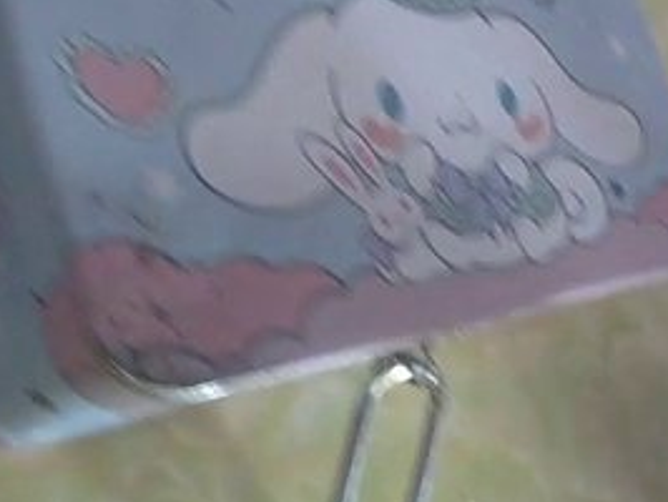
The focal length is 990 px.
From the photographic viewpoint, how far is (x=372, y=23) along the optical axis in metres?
0.20

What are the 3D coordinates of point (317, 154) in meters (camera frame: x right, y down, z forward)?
(-0.003, -0.017, 0.177)

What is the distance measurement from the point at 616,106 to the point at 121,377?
0.15m

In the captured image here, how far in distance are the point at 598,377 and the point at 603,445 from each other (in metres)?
0.02

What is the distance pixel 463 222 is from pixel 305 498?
87mm

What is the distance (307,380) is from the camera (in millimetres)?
252

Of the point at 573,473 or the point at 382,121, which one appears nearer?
the point at 382,121

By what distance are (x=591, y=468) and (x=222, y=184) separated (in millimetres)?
190

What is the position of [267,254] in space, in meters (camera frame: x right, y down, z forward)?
(-0.011, 0.001, 0.164)

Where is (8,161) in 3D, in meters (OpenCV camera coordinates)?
(-0.050, -0.014, 0.156)

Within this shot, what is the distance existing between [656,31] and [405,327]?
0.937 feet

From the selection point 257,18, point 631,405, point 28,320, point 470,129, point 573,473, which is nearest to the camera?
point 28,320

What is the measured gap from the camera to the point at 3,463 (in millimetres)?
203

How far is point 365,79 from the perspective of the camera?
0.624 ft

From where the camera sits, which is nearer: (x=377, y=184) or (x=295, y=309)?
(x=295, y=309)

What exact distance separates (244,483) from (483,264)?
0.08 m

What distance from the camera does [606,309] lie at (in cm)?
33.3

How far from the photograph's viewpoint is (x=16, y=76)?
0.490ft

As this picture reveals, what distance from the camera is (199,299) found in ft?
0.50

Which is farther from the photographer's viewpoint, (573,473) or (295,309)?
(573,473)

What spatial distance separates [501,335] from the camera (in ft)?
0.98

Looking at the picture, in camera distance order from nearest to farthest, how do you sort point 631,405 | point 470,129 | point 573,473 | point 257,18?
1. point 257,18
2. point 470,129
3. point 573,473
4. point 631,405

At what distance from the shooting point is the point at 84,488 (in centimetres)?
21.1
